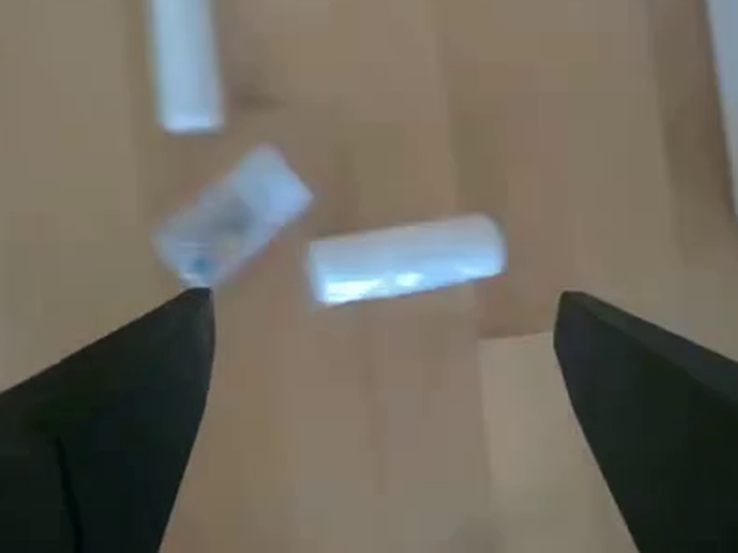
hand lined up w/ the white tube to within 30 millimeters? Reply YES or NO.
NO
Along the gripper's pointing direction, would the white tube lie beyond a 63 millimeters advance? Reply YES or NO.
YES
